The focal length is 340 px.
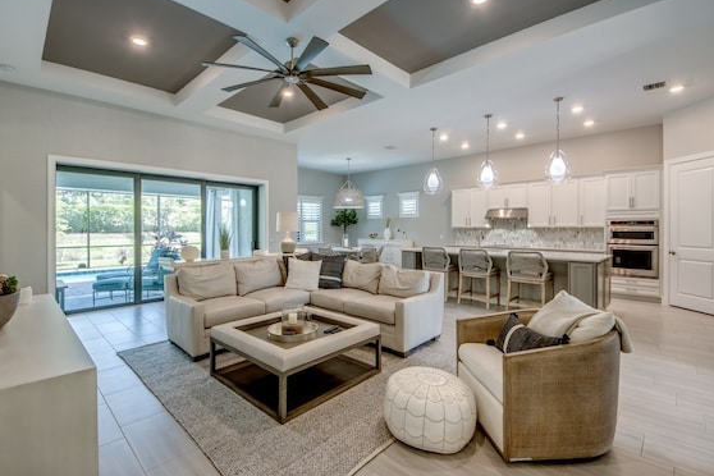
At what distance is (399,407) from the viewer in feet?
6.67

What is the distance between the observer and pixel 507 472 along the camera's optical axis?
184 centimetres

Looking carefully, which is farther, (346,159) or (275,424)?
(346,159)

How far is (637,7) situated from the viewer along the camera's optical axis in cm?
273

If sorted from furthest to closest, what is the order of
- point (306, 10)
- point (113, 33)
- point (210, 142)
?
point (210, 142), point (113, 33), point (306, 10)

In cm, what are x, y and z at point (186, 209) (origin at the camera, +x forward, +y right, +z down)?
(588, -302, -51)

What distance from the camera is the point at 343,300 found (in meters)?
3.93

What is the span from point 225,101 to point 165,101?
2.67ft

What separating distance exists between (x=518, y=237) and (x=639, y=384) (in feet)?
16.1

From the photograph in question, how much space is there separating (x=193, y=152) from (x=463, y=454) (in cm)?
557

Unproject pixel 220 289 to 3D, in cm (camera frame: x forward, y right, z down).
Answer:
(388, -158, 60)

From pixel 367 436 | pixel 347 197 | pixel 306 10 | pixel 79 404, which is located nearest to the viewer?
pixel 79 404

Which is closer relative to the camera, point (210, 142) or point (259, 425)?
point (259, 425)

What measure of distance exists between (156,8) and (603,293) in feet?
20.6

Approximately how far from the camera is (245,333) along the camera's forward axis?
2.75 meters

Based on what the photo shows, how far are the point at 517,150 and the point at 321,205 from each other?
5419 mm

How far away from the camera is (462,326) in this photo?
2.60 m

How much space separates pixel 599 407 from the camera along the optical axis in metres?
1.86

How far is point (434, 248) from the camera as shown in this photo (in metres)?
5.95

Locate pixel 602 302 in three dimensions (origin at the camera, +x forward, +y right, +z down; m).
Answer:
(4.86, 3.44, 0.91)

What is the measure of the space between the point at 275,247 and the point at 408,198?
168 inches

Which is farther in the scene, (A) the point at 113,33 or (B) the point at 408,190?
(B) the point at 408,190

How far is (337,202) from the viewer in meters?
7.63
